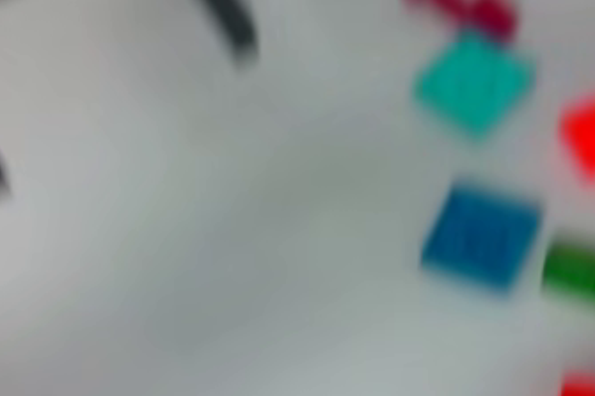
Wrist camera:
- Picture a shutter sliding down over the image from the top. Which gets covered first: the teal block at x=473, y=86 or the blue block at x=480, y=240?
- The teal block
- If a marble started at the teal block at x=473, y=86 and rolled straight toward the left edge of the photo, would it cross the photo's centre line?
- Yes
